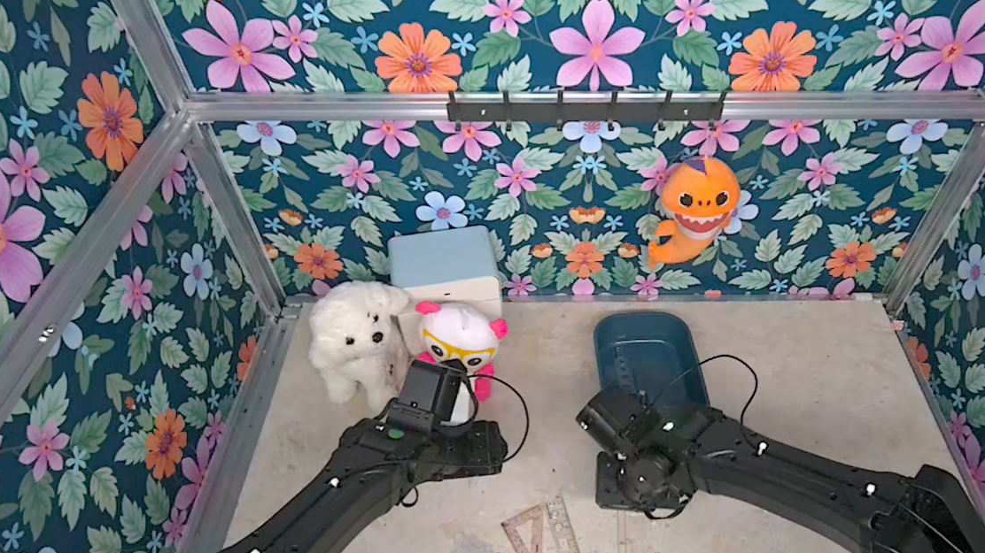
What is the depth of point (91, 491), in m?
0.803
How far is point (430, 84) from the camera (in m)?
0.948
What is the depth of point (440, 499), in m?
0.971
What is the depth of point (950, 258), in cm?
110.6
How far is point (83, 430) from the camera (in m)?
0.796
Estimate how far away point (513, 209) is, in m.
1.123
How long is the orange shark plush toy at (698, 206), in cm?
15.4
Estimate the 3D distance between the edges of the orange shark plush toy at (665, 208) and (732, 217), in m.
0.103
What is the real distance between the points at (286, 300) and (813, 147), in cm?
98.6
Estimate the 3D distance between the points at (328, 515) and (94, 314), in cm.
51.1
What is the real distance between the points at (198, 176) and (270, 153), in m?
0.115
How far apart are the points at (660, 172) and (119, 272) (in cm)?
80.4
